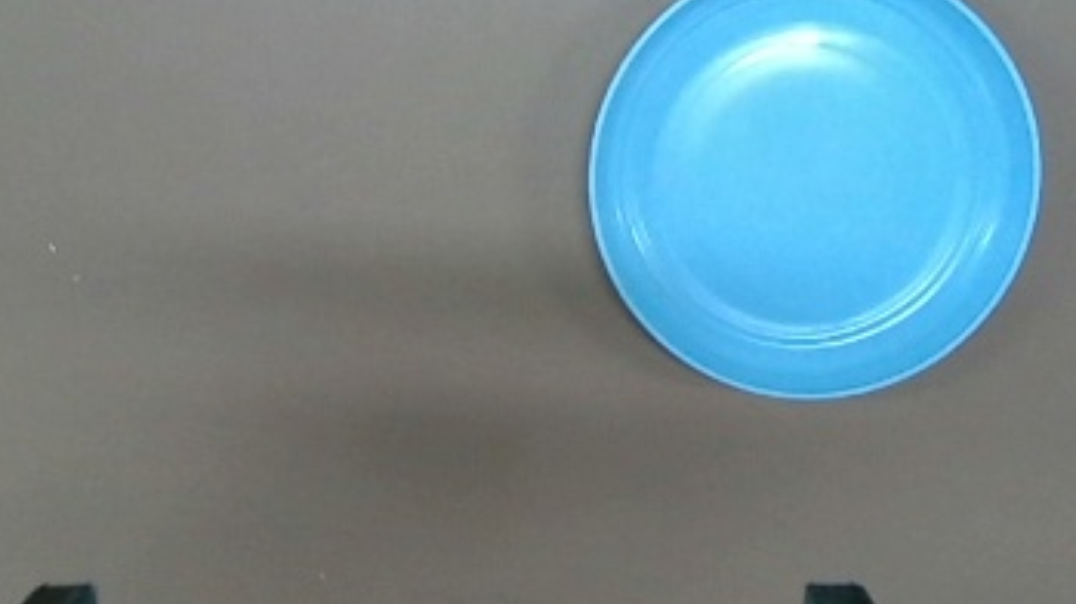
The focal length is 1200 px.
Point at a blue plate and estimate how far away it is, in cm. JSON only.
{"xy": [818, 146], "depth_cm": 53.3}
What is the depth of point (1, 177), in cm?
55.1
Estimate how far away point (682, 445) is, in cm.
56.0
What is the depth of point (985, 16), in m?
0.536
